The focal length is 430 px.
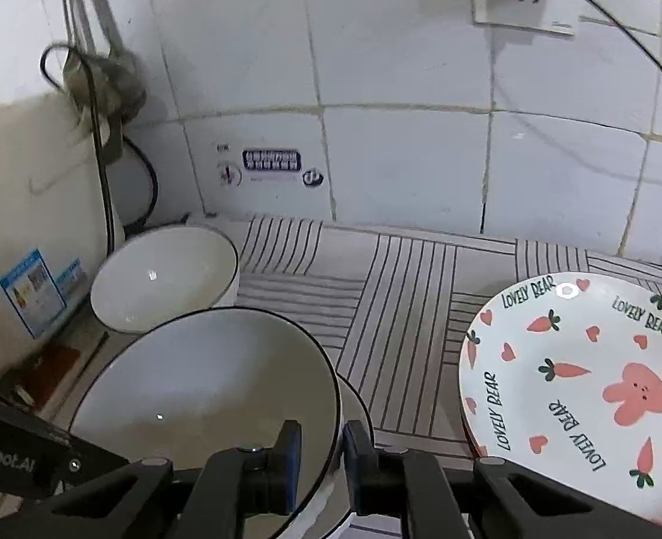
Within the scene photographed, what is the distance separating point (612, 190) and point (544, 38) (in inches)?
6.01

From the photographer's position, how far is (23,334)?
0.981ft

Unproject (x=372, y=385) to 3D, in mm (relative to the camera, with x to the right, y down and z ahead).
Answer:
(28, 76, 283)

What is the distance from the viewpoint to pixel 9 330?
28.8 cm

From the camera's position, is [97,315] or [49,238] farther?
[49,238]

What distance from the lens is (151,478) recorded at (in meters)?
0.07

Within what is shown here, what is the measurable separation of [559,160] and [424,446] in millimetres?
274

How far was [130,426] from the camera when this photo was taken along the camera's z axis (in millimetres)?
166

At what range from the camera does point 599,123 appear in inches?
12.40

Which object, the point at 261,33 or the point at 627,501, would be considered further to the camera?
the point at 261,33

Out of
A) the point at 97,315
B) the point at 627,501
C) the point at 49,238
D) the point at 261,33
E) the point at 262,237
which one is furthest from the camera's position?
the point at 262,237

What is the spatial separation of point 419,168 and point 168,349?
293mm

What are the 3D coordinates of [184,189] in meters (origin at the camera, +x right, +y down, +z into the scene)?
(-0.164, -0.093, 0.475)

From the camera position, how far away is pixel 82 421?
15.2cm

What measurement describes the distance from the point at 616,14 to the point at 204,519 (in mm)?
404

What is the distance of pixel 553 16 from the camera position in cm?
27.2

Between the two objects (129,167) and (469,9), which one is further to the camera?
(129,167)

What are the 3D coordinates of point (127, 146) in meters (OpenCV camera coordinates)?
(-0.225, -0.144, 0.445)

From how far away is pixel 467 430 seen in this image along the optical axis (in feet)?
0.64

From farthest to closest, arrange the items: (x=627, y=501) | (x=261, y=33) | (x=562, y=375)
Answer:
(x=261, y=33), (x=562, y=375), (x=627, y=501)

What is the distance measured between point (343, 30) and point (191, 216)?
0.25 meters

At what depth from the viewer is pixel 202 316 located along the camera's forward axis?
18.1 cm

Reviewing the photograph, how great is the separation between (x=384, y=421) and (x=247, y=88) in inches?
12.41
